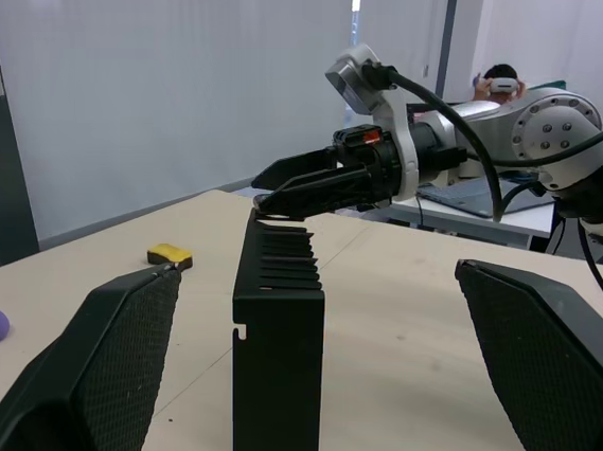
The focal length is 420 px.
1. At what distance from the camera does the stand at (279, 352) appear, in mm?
about 216 mm
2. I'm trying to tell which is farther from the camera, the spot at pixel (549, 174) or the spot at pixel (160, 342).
the spot at pixel (549, 174)
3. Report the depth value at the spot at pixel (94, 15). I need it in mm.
about 831 mm
